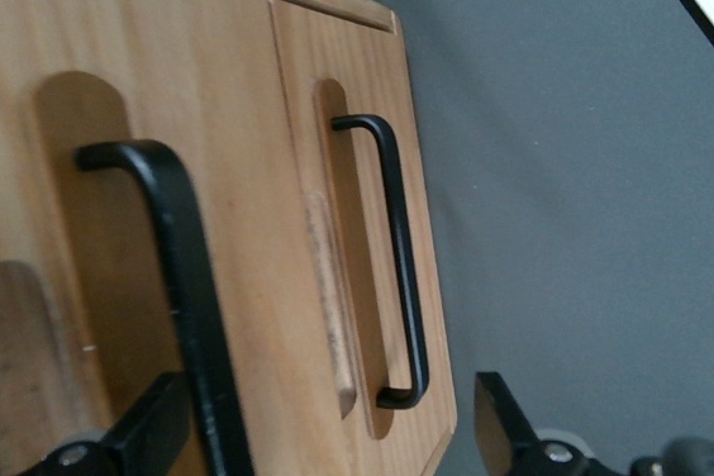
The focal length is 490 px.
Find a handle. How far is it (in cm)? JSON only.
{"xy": [152, 162], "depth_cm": 12.7}
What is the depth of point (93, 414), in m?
0.140
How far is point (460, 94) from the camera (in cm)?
36.3
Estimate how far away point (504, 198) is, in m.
0.363
